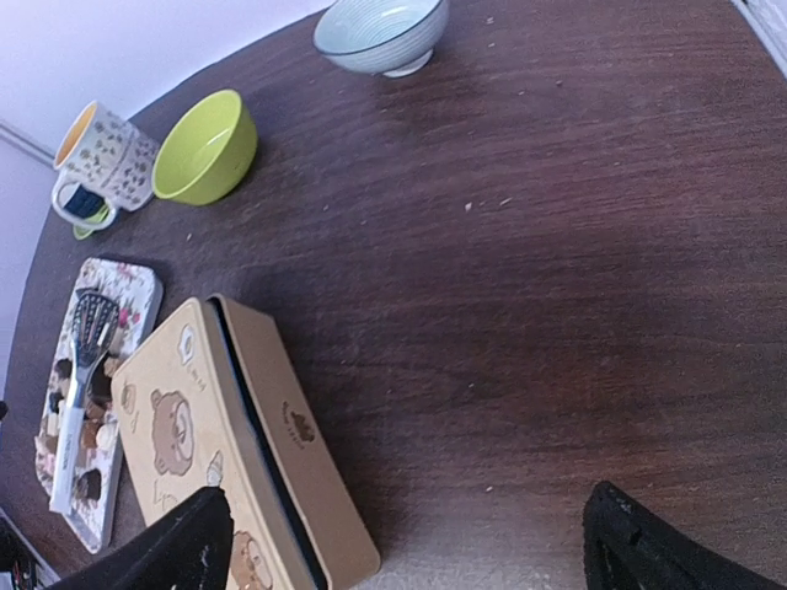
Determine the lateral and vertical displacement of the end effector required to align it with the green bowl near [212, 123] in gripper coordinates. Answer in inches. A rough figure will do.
The in-plane displacement from the gripper axis to the green bowl near [212, 123] amounts to 7 inches left and 4 inches up.
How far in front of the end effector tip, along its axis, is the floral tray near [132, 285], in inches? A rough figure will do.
11 inches.
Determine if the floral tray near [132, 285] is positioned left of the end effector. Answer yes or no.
yes
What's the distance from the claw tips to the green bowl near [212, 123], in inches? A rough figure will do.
The fingertips are 15 inches from the green bowl near [212, 123].
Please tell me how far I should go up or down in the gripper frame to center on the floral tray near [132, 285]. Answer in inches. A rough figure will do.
The TCP, moving up or down in the end effector's frame to center on the floral tray near [132, 285], needs to go 2 inches down.
